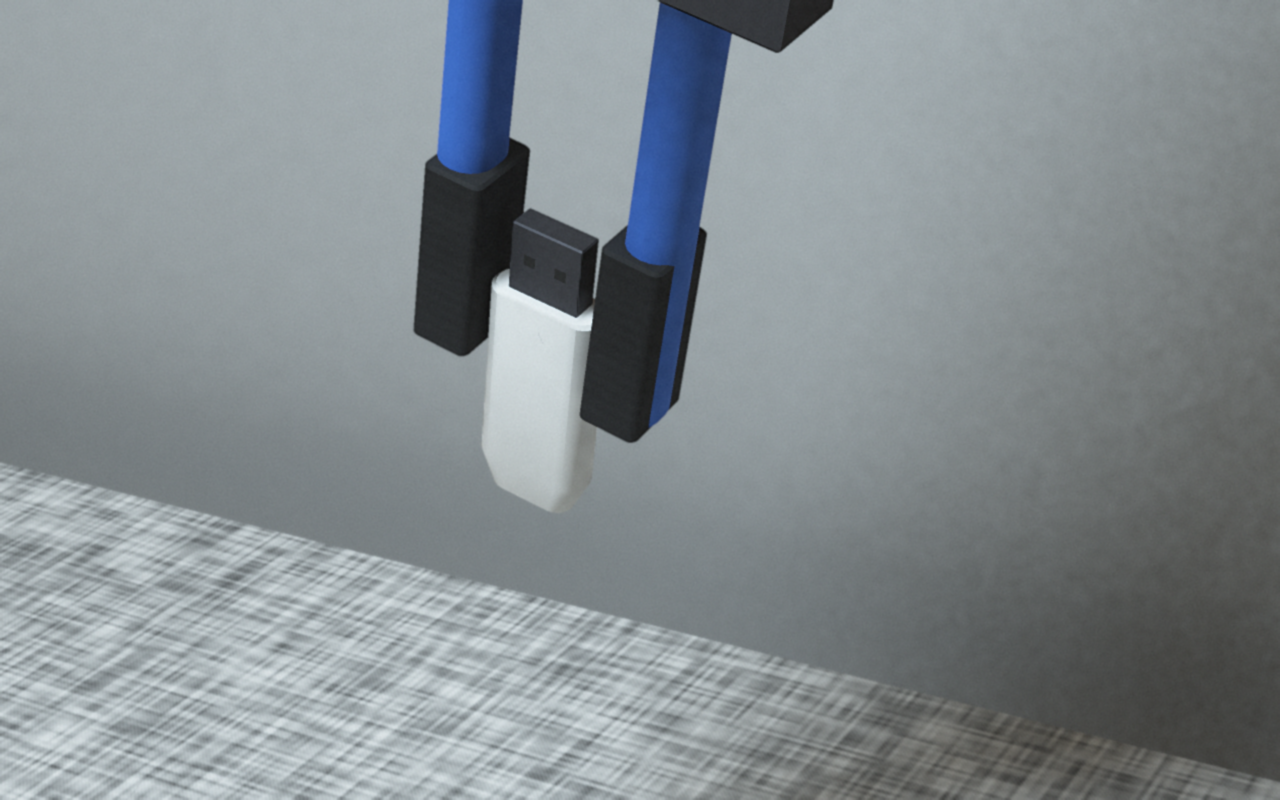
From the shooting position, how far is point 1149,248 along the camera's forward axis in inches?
21.24

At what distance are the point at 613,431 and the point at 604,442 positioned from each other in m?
0.302

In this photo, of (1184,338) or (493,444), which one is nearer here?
(493,444)

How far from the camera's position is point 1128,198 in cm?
53.7

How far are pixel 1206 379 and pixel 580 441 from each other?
0.774 feet

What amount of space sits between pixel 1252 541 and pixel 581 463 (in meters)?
0.250

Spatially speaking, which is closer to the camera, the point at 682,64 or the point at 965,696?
the point at 682,64

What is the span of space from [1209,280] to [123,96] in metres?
0.323

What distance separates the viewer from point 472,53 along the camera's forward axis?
0.320 metres

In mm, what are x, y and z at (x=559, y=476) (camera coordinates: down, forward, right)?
(12, 358, -12)

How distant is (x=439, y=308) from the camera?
348 millimetres

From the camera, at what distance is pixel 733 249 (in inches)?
23.55

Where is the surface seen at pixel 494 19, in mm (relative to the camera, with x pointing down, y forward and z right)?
(-51, 317, -19)

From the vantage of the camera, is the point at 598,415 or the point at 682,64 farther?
the point at 598,415

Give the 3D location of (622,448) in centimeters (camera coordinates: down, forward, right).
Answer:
(1.3, 64.1, -0.5)

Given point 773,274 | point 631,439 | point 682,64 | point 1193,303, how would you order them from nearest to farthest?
point 682,64 < point 631,439 < point 1193,303 < point 773,274

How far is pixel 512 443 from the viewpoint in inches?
14.17

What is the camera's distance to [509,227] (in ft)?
1.131

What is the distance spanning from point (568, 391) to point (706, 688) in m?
0.226

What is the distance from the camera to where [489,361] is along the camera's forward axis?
354mm

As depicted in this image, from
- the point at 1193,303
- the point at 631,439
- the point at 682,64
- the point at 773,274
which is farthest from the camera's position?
the point at 773,274

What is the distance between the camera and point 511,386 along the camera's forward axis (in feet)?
1.159
